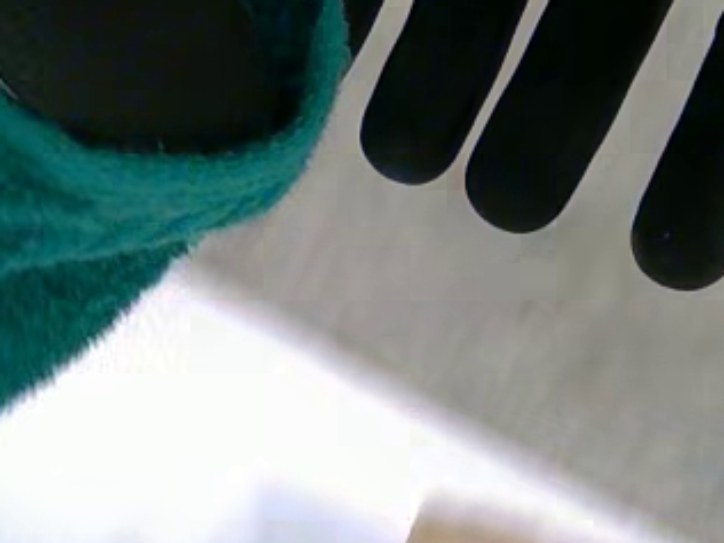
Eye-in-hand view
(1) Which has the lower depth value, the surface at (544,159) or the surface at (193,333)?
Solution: the surface at (544,159)
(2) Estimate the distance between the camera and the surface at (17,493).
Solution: 382 mm
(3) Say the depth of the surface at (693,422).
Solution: 622 mm
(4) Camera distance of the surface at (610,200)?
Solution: 591 mm
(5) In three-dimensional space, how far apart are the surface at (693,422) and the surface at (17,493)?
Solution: 445 mm
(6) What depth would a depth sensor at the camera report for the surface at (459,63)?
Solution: 129 mm
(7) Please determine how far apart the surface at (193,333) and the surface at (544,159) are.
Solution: 475 mm
